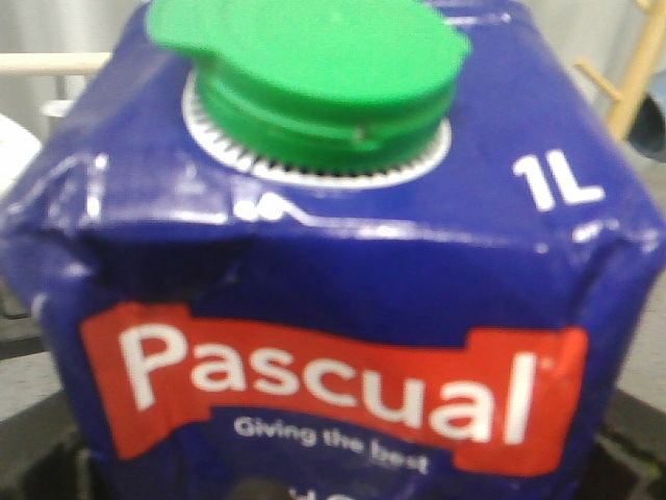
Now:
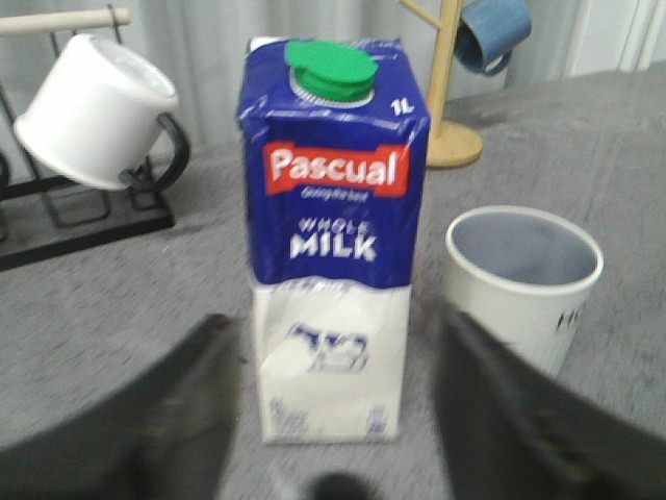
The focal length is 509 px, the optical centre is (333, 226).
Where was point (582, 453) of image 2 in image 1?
on the gripper
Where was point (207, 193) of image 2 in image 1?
hidden
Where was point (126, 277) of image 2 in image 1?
hidden
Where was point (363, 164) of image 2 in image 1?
moved
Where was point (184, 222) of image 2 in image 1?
hidden
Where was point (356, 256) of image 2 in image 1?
out of view
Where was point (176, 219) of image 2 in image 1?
hidden
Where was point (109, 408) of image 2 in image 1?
on the gripper
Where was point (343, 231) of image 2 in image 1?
out of view
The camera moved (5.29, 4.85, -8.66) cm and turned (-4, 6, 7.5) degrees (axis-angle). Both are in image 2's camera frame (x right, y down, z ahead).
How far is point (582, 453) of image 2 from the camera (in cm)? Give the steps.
Same point in image 1: it moves with the camera, so can't triangulate
Estimated depth ~ 6.7 cm
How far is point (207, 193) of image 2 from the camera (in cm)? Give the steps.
Same point in image 1: hidden, so can't triangulate
Estimated depth ~ 52.1 cm
